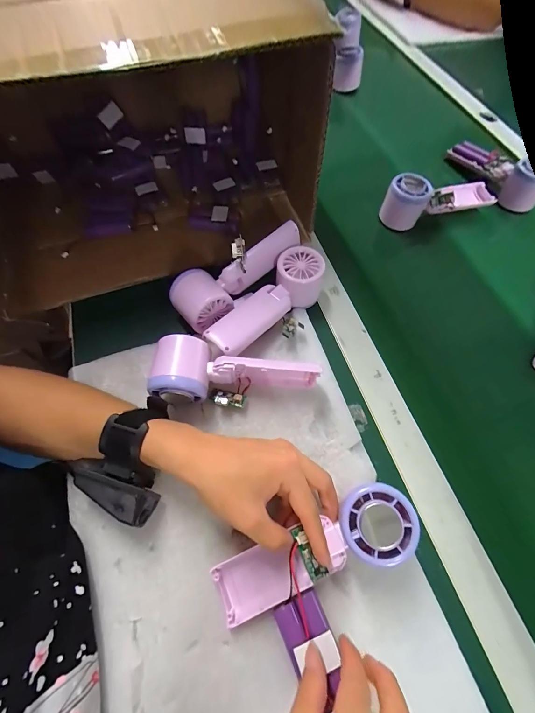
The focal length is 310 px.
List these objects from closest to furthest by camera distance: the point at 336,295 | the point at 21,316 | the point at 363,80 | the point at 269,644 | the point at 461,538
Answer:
the point at 269,644 → the point at 461,538 → the point at 336,295 → the point at 21,316 → the point at 363,80

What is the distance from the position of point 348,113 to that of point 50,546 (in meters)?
0.883

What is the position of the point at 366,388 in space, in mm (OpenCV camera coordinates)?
(111, 36, 351)

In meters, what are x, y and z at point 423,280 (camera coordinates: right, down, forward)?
(0.258, -0.125, 0.520)

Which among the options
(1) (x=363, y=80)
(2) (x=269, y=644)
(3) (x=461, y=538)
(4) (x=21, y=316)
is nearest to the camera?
(2) (x=269, y=644)

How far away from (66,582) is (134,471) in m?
0.084

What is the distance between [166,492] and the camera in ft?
0.931

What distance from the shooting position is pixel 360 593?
0.847 feet

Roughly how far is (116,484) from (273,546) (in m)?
0.133

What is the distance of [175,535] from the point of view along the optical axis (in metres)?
0.276

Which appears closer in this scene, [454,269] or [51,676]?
[51,676]

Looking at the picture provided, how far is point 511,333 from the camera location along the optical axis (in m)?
0.511

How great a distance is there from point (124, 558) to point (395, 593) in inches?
8.93

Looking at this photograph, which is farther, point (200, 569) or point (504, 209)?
point (504, 209)

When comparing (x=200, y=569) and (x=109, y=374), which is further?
(x=109, y=374)

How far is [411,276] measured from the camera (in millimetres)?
520

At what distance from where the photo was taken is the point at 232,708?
230mm

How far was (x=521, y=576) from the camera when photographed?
1.498 ft

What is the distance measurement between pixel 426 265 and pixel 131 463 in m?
0.505

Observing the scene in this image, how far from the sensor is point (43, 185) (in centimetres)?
46.4

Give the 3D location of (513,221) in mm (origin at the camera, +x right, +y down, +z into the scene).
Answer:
(384, -210, 491)

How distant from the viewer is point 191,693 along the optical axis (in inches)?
9.12

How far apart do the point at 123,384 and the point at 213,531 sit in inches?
6.88
